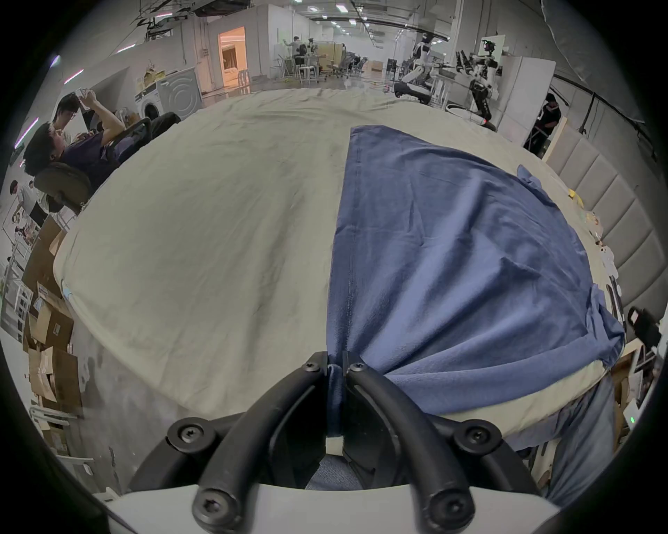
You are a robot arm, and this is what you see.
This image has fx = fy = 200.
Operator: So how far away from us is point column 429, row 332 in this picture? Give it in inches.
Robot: 5 in from the camera.
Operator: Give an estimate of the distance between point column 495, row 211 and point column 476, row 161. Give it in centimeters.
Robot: Looks like 17 cm.
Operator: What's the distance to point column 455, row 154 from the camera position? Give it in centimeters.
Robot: The camera is 31 cm from point column 455, row 154.
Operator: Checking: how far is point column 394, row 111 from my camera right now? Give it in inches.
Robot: Looks like 19 in.
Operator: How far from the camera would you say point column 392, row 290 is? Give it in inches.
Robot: Somewhere near 6 in.
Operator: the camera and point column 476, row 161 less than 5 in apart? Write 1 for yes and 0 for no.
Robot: 0
